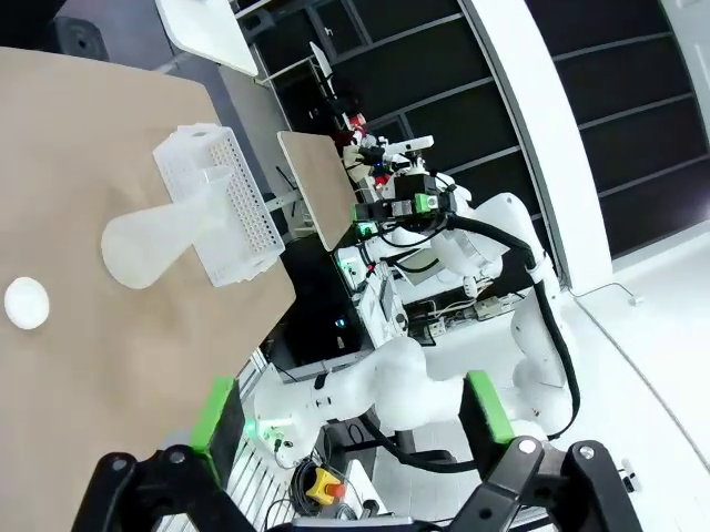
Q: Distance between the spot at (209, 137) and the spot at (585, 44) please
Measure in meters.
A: Around 4.77m
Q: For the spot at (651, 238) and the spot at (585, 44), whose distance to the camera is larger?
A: The spot at (651, 238)
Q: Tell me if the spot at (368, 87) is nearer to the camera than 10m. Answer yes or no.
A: Yes
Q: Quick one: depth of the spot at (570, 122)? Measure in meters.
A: Around 3.95m
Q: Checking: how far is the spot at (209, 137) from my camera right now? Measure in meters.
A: Around 0.74m
